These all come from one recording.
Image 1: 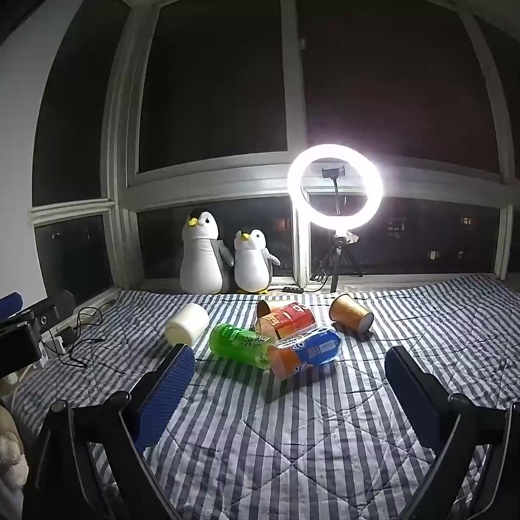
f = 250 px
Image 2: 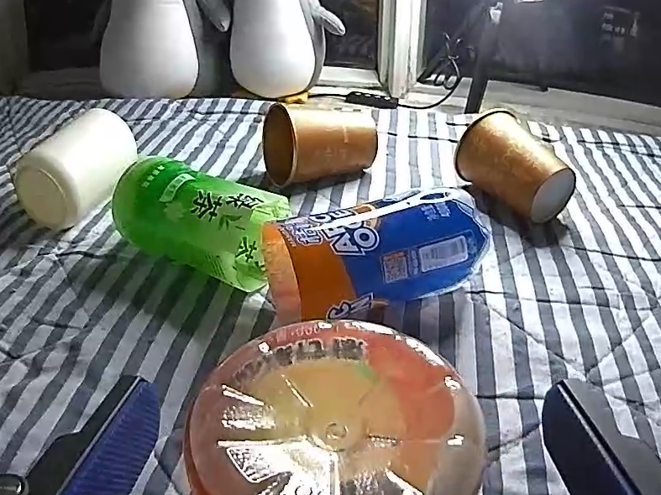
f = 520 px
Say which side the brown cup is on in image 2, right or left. right
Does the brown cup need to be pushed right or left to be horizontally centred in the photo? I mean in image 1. left
